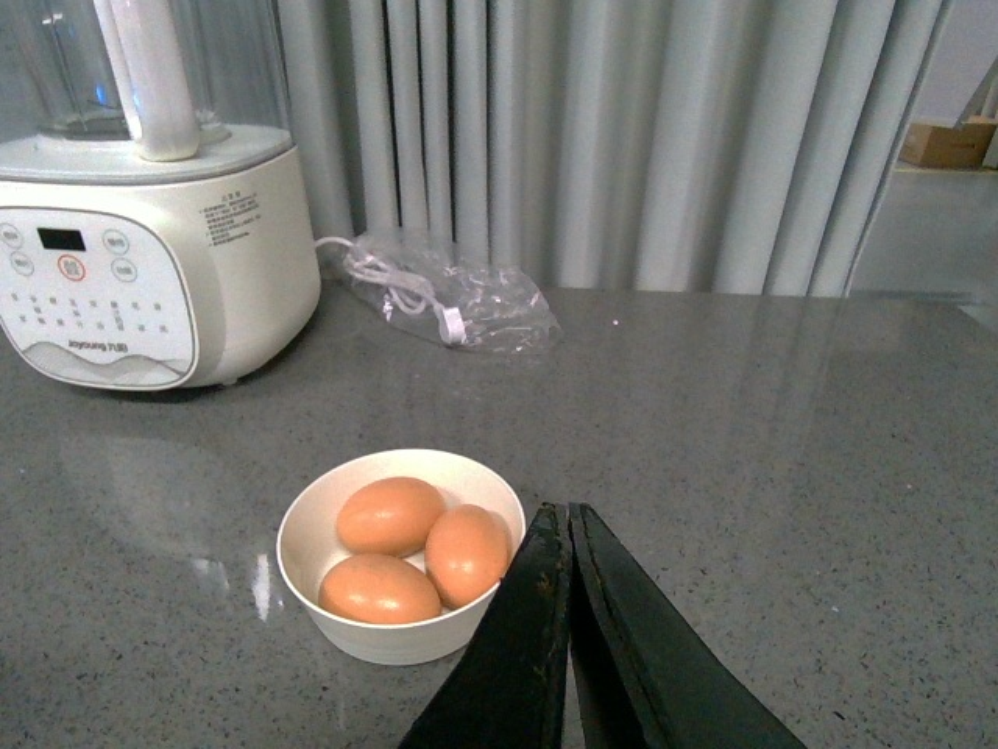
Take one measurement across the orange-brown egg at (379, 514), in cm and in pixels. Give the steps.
Real size ≈ 5.2 cm
Edges: (339, 512), (437, 519)
Size in pixels = √((437 − 339)² + (519 − 512)²) = 98 px
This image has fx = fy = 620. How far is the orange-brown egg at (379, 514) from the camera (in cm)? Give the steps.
Distance = focal length × real size ÷ size in pixels = 620 × 5.2 ÷ 98 = 32.9 cm
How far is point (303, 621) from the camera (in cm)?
30.9
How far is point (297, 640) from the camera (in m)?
0.300
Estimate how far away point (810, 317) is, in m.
0.639
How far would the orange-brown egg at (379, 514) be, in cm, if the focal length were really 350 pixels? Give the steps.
Distance = focal length × real size ÷ size in pixels = 350 × 5.2 ÷ 98 = 18.6 cm
